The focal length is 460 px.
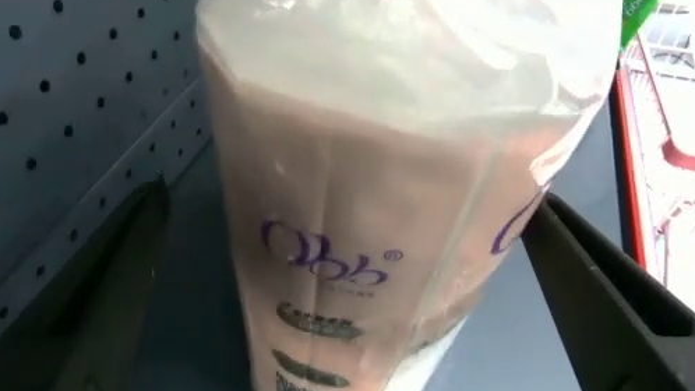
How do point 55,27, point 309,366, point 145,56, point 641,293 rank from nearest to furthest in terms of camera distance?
1. point 641,293
2. point 309,366
3. point 55,27
4. point 145,56

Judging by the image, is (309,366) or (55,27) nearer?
(309,366)

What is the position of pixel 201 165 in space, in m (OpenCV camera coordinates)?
(-0.107, -0.021, 0.328)

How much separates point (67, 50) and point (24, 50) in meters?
0.02

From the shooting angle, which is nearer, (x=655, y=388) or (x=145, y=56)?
(x=655, y=388)

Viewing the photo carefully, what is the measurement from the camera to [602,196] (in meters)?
0.30

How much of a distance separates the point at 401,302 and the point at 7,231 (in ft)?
0.65

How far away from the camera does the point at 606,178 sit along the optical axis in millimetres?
309

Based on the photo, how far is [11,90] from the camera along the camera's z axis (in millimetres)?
193

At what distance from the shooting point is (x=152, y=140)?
0.29 meters

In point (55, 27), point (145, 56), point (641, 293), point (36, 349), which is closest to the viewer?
point (36, 349)

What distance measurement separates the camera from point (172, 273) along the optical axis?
0.27 meters

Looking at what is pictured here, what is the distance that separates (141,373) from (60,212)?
9.4 cm

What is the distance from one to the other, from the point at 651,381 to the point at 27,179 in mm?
243

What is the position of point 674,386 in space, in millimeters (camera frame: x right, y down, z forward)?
(50, 30, 74)

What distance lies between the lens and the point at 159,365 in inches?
8.97

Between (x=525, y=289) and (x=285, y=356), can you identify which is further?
(x=525, y=289)

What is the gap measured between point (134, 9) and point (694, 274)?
1.10m

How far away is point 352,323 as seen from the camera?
0.355 feet

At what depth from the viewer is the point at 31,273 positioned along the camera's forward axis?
219mm

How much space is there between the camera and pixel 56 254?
0.760ft

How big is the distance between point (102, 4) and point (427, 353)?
0.23 m

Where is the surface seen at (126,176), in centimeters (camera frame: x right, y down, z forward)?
(-13.6, -1.1, 27.2)
